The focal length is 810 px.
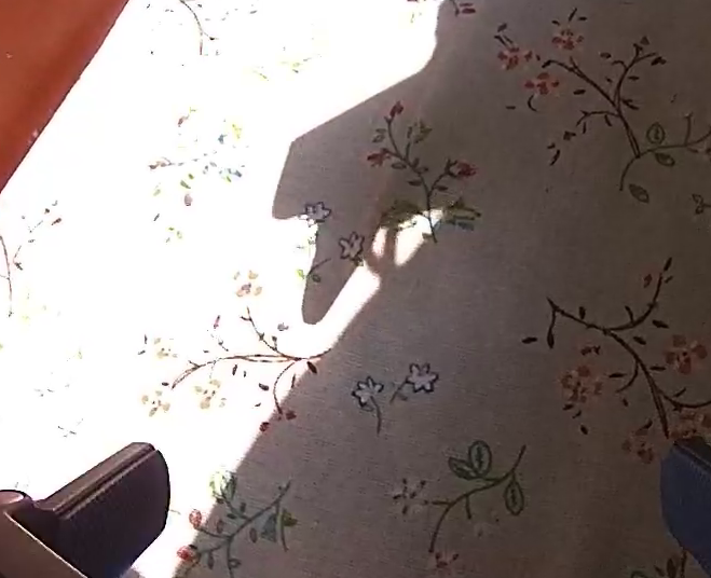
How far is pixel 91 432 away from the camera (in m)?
0.236

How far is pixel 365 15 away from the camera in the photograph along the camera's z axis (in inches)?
11.08

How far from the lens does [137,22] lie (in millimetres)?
316

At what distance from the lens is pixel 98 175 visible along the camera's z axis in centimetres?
28.3

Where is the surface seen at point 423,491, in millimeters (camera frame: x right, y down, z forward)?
(17, 52, 200)

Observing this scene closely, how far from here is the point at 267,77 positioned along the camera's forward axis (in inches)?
11.08

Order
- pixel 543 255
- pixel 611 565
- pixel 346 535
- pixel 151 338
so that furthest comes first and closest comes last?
pixel 151 338 > pixel 543 255 > pixel 346 535 > pixel 611 565

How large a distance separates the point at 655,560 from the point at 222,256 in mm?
155

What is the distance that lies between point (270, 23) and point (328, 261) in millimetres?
110

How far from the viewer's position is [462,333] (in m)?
0.217

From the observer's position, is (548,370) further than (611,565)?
Yes

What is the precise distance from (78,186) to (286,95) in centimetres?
8.4

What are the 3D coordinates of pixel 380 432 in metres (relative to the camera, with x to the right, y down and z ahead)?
(0.006, 0.038, 0.211)

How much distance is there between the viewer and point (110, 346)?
0.248m

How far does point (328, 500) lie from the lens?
0.206 m

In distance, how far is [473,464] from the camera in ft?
0.657

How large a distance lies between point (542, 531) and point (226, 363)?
10.2cm

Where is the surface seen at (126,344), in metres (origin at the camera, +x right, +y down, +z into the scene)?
(-0.072, 0.018, 0.247)

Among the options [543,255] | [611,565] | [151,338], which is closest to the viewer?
[611,565]

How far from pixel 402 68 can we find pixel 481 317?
9.7cm

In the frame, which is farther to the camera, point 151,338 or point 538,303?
point 151,338

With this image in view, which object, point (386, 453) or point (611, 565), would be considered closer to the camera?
point (611, 565)

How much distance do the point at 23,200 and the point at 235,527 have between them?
0.157 meters
